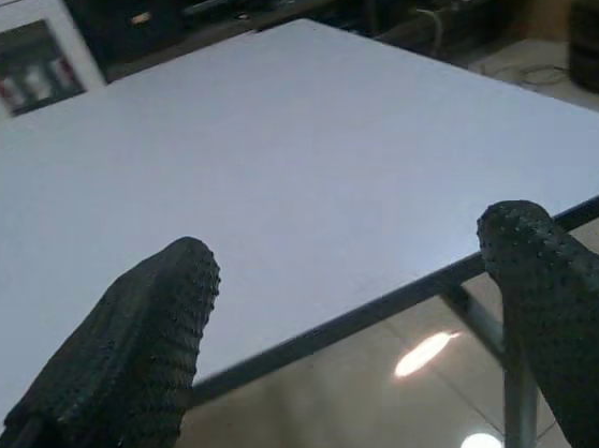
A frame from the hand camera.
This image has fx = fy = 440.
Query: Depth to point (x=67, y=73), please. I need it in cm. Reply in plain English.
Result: 132.7 centimetres from the camera.
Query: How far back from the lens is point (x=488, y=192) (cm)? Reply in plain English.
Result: Around 26.4 centimetres.
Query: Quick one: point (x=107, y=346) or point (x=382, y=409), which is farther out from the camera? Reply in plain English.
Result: Point (x=382, y=409).
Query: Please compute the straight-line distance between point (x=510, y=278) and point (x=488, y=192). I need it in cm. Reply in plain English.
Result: Straight line: 19.3 centimetres.
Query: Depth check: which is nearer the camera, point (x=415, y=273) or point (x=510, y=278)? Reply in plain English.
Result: Point (x=510, y=278) is closer to the camera.
